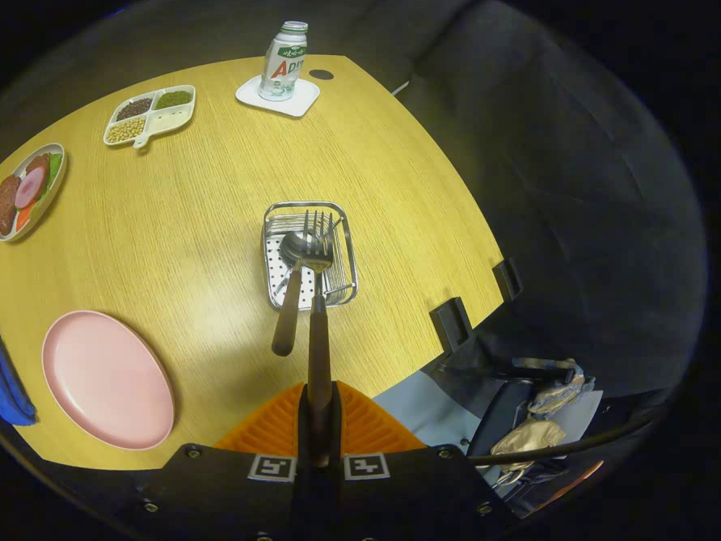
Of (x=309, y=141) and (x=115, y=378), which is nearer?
(x=115, y=378)

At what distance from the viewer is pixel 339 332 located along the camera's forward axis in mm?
307

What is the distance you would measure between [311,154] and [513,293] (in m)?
0.445

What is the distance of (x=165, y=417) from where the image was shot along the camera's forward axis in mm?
182

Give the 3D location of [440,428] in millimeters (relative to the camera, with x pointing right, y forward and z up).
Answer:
(455, 1118, -930)

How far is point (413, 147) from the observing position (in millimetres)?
457

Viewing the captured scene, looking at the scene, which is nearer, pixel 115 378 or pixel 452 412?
pixel 115 378

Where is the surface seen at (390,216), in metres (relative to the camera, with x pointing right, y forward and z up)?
(0.045, 0.384, 0.092)

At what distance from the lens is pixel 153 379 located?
7.61 inches

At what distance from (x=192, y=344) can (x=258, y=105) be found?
0.430 meters

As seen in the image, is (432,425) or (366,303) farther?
(432,425)

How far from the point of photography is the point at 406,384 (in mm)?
1116

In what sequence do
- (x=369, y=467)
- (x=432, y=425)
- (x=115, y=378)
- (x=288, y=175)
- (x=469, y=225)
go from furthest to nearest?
(x=432, y=425) → (x=469, y=225) → (x=288, y=175) → (x=115, y=378) → (x=369, y=467)

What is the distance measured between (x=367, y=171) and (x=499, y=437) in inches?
45.08

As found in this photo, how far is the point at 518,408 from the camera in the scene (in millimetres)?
810

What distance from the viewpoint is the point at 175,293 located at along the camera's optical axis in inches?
9.48

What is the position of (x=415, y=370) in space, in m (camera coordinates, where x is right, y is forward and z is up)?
(0.079, 0.338, -0.156)

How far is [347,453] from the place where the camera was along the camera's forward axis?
73 millimetres

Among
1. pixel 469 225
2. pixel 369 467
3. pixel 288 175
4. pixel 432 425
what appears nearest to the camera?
pixel 369 467

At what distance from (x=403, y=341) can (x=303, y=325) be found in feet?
0.453

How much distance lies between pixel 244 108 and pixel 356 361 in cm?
48.6

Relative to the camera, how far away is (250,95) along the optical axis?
1.132 ft
